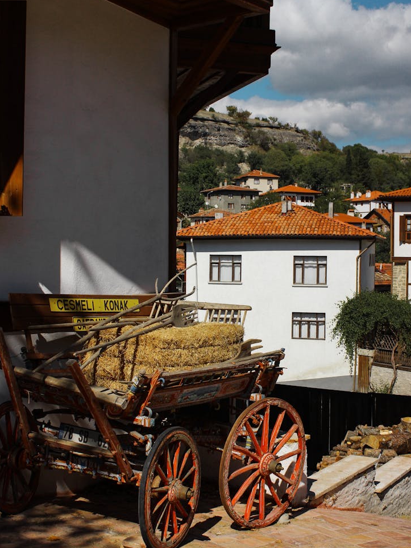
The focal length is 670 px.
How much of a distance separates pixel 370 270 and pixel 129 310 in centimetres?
3321

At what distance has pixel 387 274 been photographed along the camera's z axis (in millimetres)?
51367

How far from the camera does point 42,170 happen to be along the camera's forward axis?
6980 millimetres

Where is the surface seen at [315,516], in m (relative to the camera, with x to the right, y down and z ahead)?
(1.15, 2.55, 6.99)

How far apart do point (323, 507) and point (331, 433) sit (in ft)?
23.7

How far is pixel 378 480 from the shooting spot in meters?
10.3

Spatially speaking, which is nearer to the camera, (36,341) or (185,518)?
(185,518)

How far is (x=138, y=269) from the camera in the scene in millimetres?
8099

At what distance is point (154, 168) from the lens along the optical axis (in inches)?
327

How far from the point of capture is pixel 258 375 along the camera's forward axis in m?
6.52

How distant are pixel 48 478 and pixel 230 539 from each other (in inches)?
83.5

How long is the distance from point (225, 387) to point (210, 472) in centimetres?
205

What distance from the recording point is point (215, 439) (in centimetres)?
653

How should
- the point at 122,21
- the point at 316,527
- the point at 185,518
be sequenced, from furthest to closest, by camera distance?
1. the point at 122,21
2. the point at 316,527
3. the point at 185,518

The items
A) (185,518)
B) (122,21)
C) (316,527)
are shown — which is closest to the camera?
(185,518)

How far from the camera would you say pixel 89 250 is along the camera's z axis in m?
7.43

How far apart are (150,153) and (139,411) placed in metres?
4.04

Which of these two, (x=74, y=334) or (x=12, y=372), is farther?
(x=74, y=334)

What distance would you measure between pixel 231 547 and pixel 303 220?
30943 mm

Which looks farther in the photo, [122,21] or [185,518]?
[122,21]

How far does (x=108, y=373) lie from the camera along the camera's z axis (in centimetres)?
571

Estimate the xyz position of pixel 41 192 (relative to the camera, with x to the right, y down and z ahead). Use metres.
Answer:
(-1.72, -0.86, 6.96)

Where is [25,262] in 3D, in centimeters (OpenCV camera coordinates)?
(-183, -12, 674)
